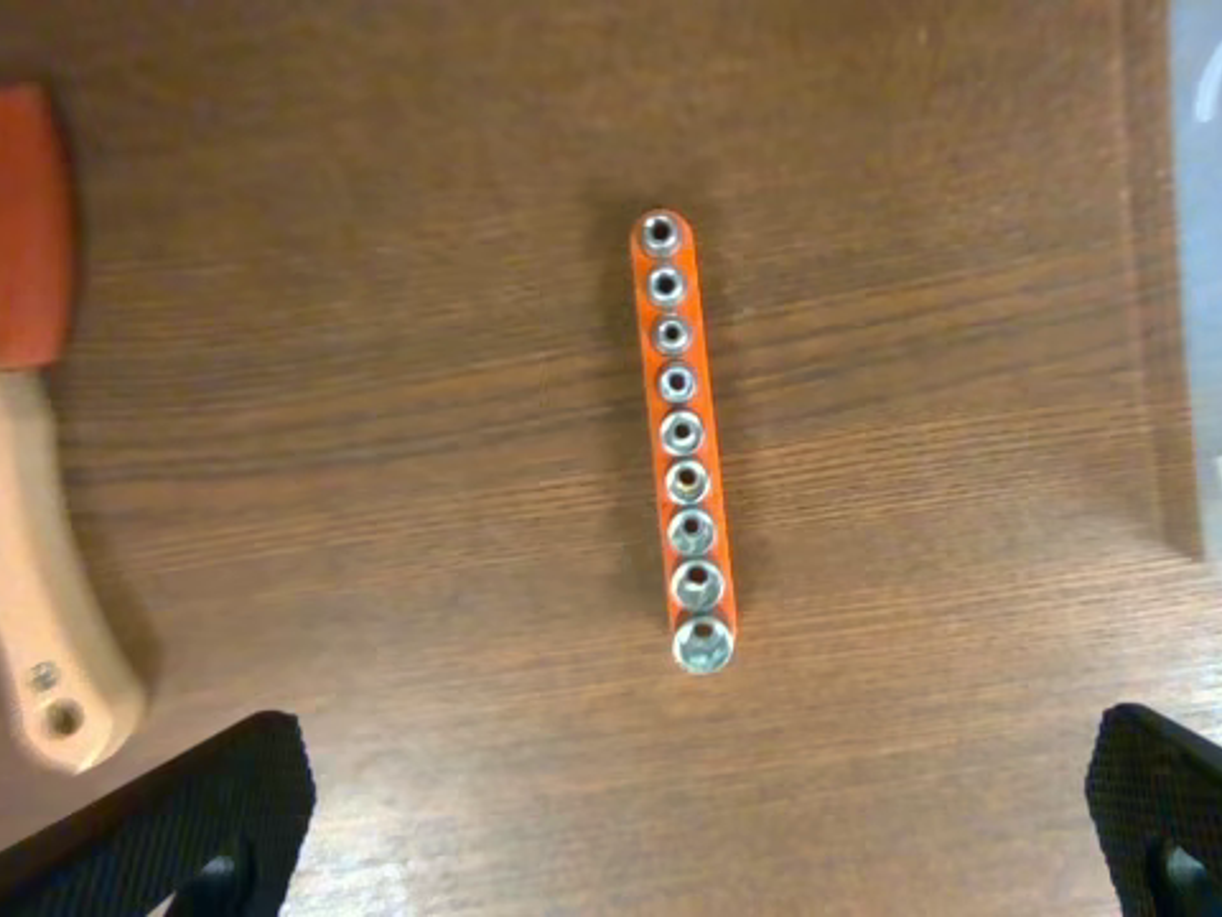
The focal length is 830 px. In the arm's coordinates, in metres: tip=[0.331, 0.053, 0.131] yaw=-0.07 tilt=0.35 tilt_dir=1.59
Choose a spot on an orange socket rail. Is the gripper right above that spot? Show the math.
Orange socket rail: pixel (693, 536)
Where the gripper would land: (717, 538)
Gap right in the image ≈ -0.006 m
Gap up in the image ≈ 0.001 m
Image right, in the arm's axes = (cos(yaw), sin(yaw)) = (cos(-0.07), sin(-0.07)) = (0.998, -0.070)
Image up, in the arm's axes = (-sin(yaw), cos(yaw)) = (0.070, 0.998)
Move = gap right · image right + gap up · image up = -0.006 · (0.998, -0.070) + 0.001 · (0.070, 0.998) = (-0.006, 0.001) m
New position = tip + move = (0.331, 0.053) + (-0.006, 0.001) = (0.325, 0.054) m
Length of the move = √((-0.006)² + 0.001²) = 0.006 m
Lined up (within 0.02 m)? 0.006 < 0.02, so yes
